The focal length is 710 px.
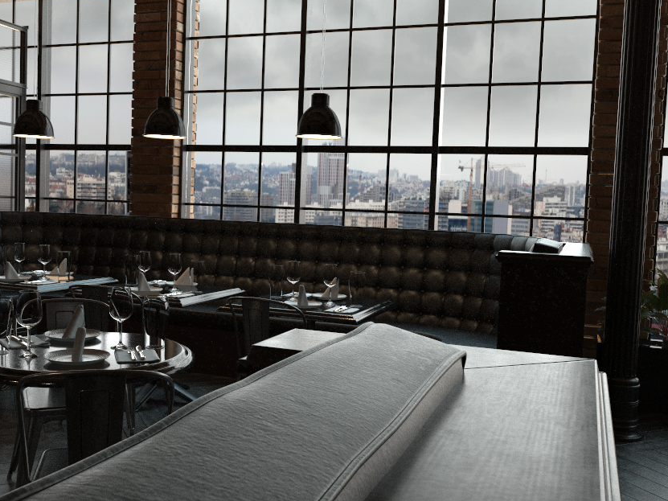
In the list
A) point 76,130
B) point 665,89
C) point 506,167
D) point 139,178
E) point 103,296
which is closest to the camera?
point 103,296

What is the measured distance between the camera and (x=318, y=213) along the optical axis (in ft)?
21.1

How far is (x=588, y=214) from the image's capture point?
5.50m

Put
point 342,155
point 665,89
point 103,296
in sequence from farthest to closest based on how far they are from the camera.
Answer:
1. point 342,155
2. point 665,89
3. point 103,296

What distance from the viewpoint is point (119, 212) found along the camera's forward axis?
7.15m

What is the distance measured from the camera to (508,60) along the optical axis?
5833 millimetres

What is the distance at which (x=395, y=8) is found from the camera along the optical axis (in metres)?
6.11

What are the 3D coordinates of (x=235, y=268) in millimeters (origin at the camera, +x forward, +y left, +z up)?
(6035, 833, -150)

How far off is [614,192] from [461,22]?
226 cm

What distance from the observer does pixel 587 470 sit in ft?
1.83

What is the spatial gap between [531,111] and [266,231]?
2.38 m

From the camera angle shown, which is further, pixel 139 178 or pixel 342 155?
pixel 139 178

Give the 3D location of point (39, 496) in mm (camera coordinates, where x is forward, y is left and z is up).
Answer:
(344, 143, -120)

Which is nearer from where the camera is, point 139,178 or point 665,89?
point 665,89

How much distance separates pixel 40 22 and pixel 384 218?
13.7 feet

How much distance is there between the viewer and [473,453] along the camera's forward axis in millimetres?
585

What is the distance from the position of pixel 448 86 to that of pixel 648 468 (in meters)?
3.38

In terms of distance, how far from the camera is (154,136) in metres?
4.85

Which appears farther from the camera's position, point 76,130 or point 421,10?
point 76,130

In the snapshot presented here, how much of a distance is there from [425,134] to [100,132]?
3338 mm

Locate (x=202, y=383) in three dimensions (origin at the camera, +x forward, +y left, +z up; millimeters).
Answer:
(5331, 984, -995)

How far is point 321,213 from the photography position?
21.1ft

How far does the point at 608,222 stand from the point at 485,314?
48.4 inches
